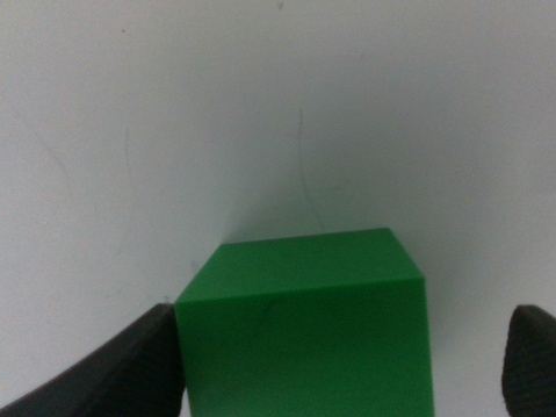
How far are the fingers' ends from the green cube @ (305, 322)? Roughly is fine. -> Around 0.02 m
